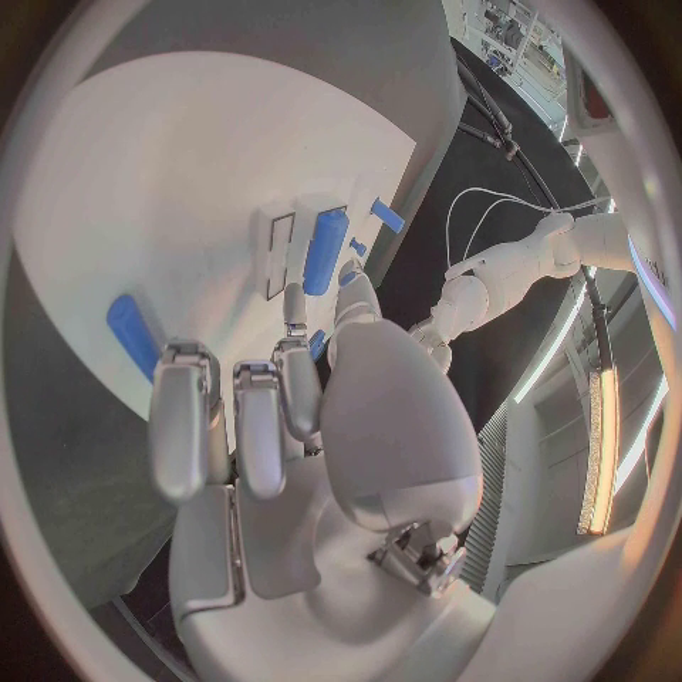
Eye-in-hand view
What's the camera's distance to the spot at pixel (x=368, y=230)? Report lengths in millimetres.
It's 270 mm away.
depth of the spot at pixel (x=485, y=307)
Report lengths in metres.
Close to 0.277 m.
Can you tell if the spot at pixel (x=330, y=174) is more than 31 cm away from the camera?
no
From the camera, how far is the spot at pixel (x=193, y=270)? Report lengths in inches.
The depth is 3.2 in.
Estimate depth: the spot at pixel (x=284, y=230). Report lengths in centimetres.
It's roughly 11.0 cm from the lens.
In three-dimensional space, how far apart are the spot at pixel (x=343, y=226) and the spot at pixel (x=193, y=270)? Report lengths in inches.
Straight line: 4.0 in.
